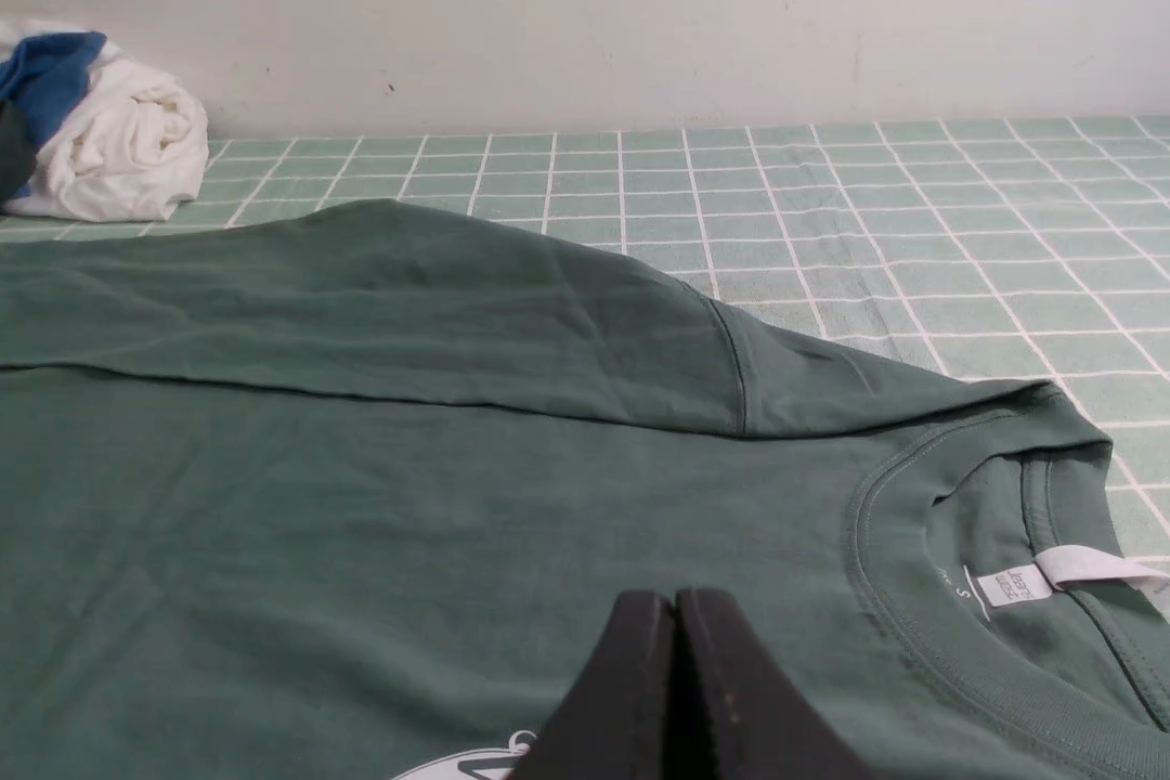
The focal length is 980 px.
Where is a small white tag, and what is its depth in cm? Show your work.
Location: (1014, 586)
Opposite edges: (984, 593), (1046, 579)
Span in pixels = sqrt((1046 - 984)^2 + (593 - 579)^2) = 64 px
Physical span: about 2.2 cm
Distance from the camera = focal length * physical span / span in pixels = 980 * 2.2 / 64 = 33.7 cm
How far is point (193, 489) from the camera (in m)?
0.383
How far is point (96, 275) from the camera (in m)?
0.538
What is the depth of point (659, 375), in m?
0.440
